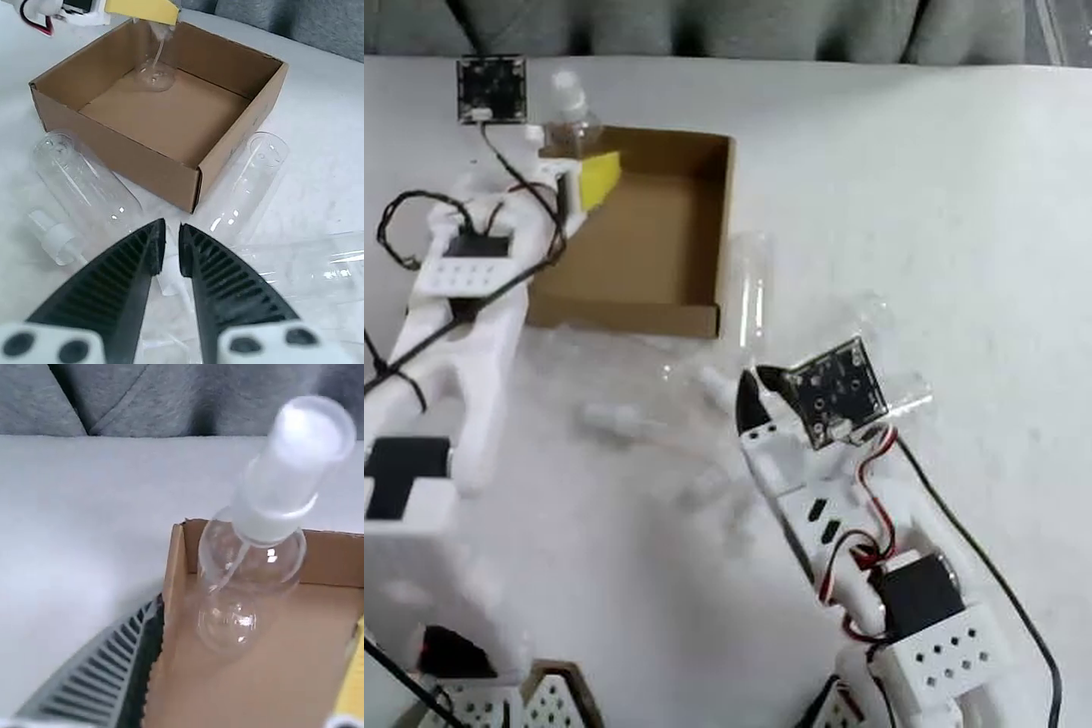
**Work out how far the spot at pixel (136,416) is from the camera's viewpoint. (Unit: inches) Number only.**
10.9

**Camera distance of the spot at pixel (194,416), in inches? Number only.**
11.0

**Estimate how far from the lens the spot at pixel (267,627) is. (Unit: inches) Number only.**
8.3

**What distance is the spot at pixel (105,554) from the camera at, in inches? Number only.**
9.7

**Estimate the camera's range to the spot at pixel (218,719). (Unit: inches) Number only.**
7.3

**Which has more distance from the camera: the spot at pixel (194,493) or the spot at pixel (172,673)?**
spot at pixel (194,493)

